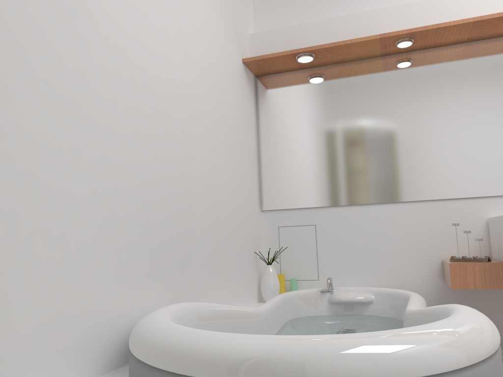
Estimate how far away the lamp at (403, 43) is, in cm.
244.5
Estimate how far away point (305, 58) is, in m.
2.58
